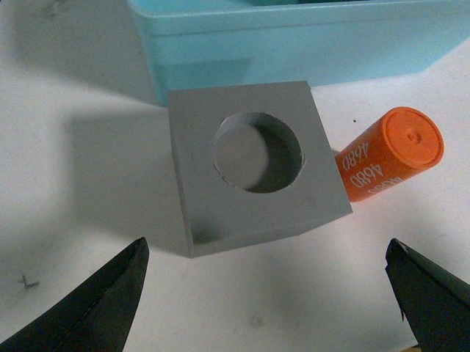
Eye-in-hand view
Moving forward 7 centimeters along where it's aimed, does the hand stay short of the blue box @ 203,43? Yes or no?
yes
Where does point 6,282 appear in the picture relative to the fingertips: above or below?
Point 6,282 appears below the fingertips in the picture.
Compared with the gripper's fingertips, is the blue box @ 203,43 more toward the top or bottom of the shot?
The blue box @ 203,43 is nearer the top of the shot than the gripper's fingertips.
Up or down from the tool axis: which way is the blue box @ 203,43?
Move up.
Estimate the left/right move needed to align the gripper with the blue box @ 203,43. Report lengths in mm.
It comes to 29 millimeters to the left.
